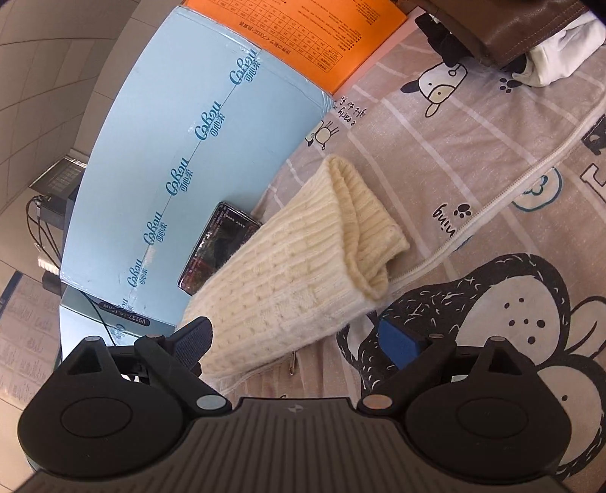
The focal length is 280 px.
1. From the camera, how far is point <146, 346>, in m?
0.079 m.
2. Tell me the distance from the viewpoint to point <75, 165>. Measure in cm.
319.9 cm.
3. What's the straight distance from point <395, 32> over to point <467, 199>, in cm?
36.1 cm.
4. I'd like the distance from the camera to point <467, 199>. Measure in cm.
14.8 cm.
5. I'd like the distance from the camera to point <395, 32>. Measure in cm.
32.2 cm.
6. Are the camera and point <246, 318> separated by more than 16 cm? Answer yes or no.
Yes.
